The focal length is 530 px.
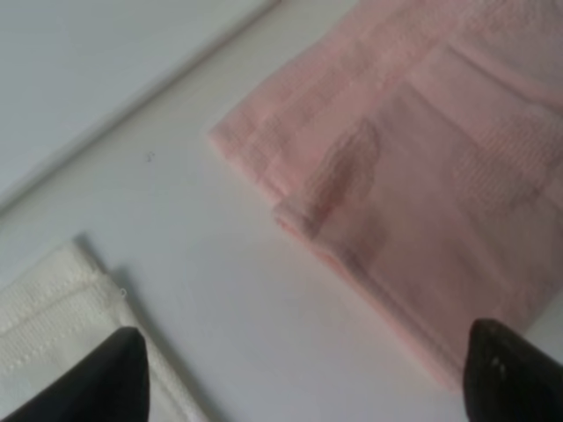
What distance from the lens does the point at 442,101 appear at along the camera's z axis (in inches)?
8.82

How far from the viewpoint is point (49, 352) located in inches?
8.13

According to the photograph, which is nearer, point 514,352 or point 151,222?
point 514,352

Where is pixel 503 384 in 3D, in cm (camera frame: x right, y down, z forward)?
(3.9, 3.1, 9.6)

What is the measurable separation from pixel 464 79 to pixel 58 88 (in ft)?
0.554

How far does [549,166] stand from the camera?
21.4 cm

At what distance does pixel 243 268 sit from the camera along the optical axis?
0.711 ft

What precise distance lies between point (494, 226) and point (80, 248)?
165mm

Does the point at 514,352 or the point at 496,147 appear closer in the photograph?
the point at 514,352

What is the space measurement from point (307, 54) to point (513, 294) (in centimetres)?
12.9

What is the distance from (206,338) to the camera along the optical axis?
0.694 feet

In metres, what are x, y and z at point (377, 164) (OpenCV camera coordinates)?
(0.040, -0.018, 0.220)

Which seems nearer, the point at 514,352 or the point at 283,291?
the point at 514,352

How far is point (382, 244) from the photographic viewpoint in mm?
215

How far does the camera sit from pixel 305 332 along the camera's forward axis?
21.3 cm

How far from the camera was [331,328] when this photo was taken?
214mm

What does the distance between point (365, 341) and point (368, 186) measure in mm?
62

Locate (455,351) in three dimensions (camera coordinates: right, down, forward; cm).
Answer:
(6.7, 5.6, 20.9)

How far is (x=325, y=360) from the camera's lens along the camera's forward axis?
212mm

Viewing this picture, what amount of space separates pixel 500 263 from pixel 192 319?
0.405 ft

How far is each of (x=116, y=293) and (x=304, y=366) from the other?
80 millimetres
